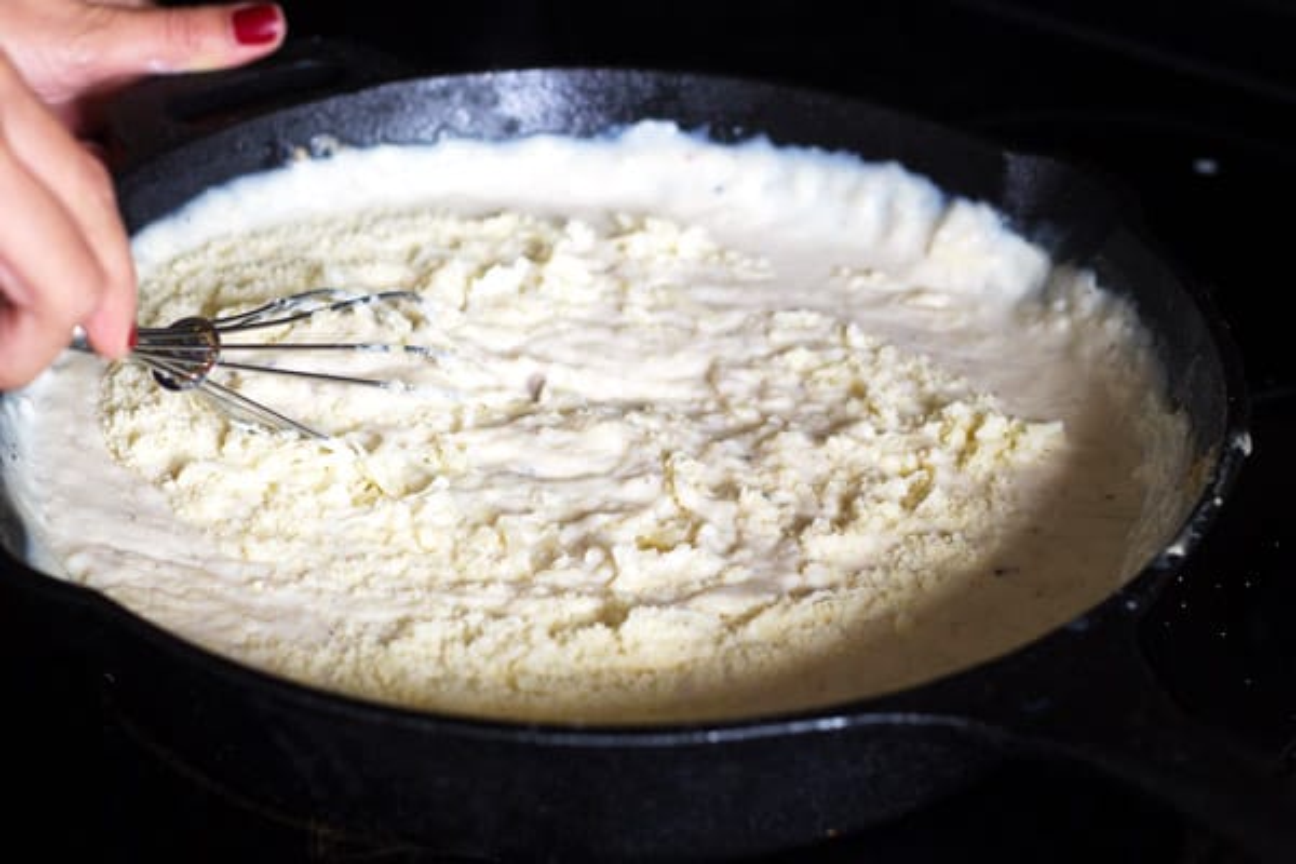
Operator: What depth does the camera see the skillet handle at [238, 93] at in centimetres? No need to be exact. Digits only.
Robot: 66
